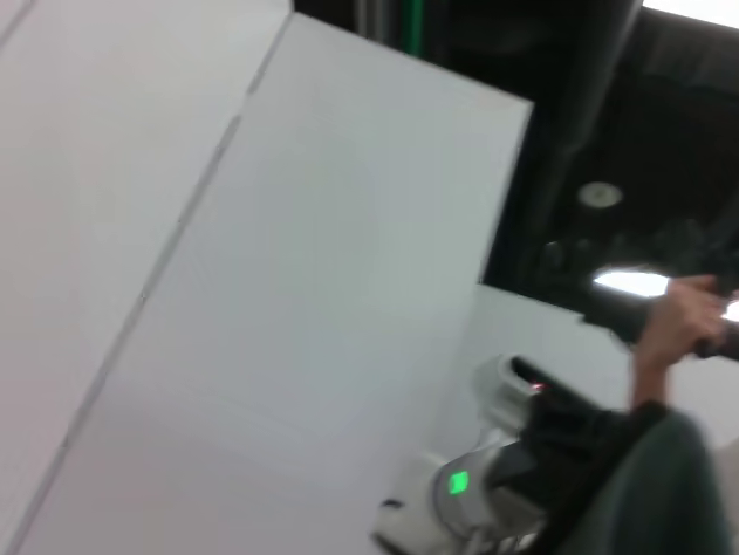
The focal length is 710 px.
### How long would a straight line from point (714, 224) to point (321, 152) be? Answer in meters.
Roughly 4.210 meters.

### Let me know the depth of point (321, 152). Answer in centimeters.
Roughly 101.2 centimeters.

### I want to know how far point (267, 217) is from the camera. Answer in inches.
Roughly 37.1 inches.

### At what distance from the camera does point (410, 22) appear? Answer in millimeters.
Roughly 2825 millimeters.

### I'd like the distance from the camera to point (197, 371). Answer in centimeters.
Roughly 84.4 centimeters.

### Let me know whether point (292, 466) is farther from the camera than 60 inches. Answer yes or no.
No.

